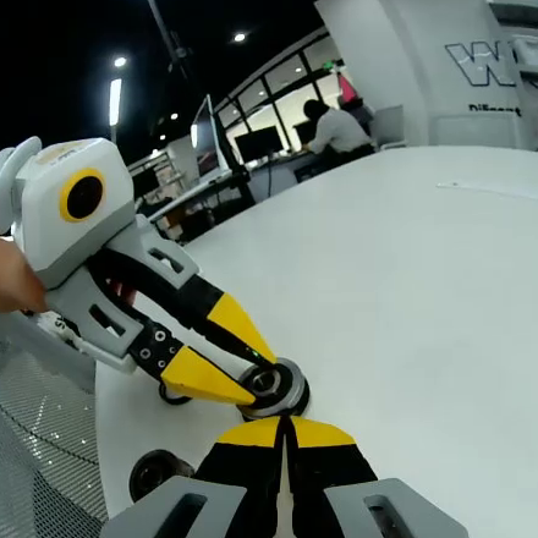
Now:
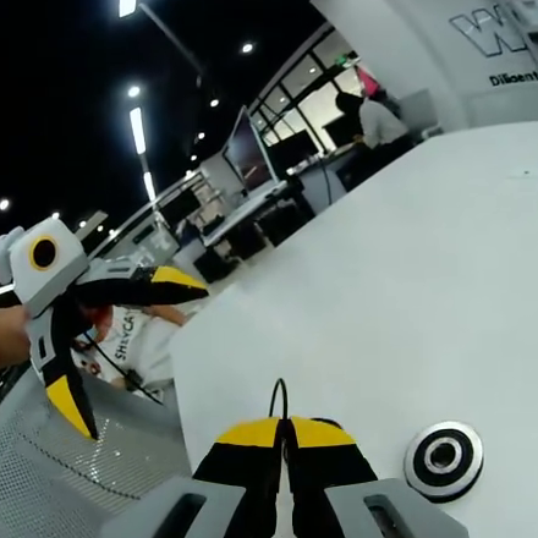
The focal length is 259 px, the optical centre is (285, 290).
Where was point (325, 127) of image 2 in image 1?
[296, 127]
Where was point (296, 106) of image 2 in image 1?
[273, 102]
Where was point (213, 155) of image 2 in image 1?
[180, 138]
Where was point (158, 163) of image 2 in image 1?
[125, 137]
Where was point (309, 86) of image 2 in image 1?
[291, 84]
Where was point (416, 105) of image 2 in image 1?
[388, 119]
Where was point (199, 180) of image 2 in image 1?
[164, 160]
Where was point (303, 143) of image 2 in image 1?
[269, 139]
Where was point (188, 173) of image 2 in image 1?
[155, 151]
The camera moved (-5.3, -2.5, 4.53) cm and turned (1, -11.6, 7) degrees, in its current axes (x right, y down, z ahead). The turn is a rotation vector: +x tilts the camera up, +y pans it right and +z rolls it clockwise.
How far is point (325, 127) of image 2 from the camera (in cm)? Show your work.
Match in image 1: (296, 127)
Lens distortion: too large to triangulate
Estimated depth ≈ 305.4 cm
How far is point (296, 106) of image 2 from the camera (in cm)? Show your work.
Match in image 1: (273, 102)
Lens distortion: too large to triangulate
Estimated depth ≈ 334.9 cm
